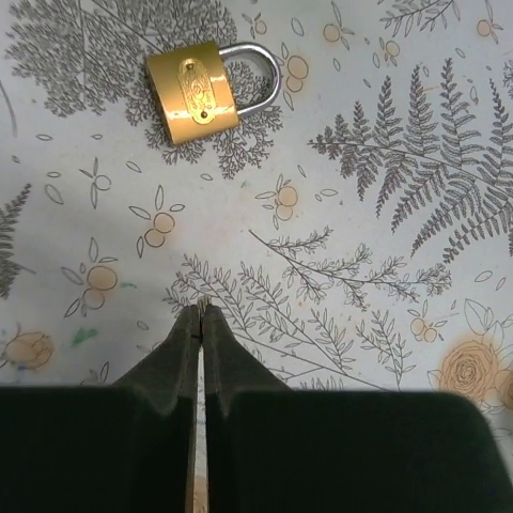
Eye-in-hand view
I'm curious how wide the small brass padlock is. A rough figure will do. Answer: Roughly 4 cm
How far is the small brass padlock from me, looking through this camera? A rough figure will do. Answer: Roughly 17 cm
